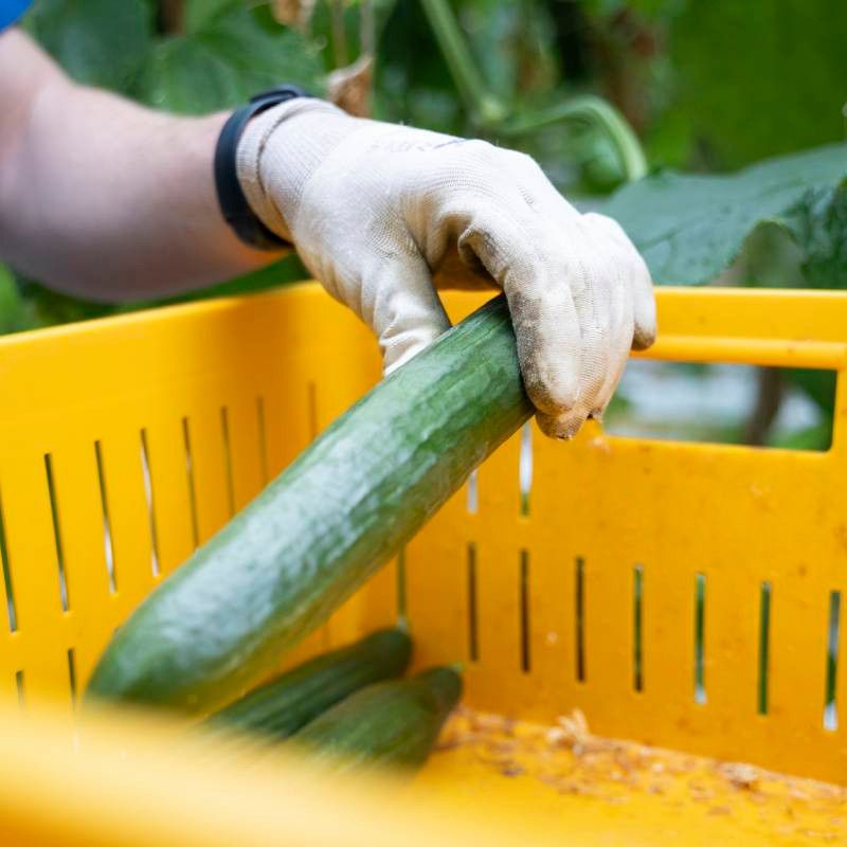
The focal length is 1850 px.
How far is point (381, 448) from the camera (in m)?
0.66
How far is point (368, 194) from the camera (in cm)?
76.0
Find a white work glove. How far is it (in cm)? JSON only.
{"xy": [447, 214], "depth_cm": 72.7}
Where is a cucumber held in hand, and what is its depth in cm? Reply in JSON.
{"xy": [320, 524], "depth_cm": 63.4}
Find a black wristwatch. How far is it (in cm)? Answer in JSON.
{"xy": [230, 170], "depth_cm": 82.1}
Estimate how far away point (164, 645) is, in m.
0.60
